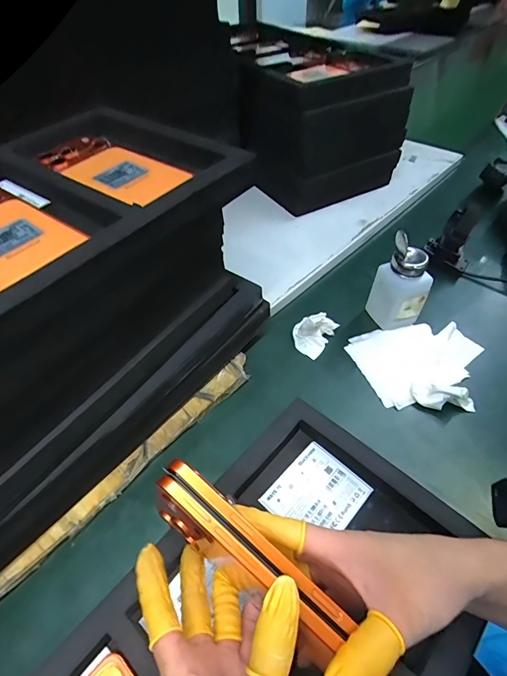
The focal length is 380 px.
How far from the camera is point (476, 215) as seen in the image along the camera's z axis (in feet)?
1.752

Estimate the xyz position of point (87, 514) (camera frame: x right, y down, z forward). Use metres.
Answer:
(-0.153, 0.162, 0.349)

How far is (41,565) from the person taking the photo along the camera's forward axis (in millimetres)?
324

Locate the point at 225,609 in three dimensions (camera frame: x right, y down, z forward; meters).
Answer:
(-0.018, 0.176, 0.245)

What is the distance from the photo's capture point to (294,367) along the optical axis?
1.547 ft

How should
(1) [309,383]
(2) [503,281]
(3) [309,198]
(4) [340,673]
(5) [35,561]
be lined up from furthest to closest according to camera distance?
(3) [309,198], (2) [503,281], (1) [309,383], (5) [35,561], (4) [340,673]

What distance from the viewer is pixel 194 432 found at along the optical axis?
1.342 feet

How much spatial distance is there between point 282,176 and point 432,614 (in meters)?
0.576

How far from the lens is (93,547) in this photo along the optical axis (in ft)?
1.098

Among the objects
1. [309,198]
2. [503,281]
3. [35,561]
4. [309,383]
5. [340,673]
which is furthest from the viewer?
[309,198]

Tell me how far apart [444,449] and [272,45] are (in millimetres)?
751

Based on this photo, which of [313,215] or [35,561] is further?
[313,215]

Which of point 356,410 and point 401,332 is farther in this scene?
point 401,332

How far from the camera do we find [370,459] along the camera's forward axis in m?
0.362

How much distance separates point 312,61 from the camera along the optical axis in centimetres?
62.3

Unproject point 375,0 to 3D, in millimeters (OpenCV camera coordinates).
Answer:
(512, -1417, 1595)

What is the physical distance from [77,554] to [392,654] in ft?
0.876

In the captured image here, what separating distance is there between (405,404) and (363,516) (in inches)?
5.64

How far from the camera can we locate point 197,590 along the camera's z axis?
0.820 ft

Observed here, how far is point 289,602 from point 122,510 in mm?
223

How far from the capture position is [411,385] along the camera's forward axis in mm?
439

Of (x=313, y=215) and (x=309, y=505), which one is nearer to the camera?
(x=309, y=505)

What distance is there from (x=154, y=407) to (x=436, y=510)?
27.5cm
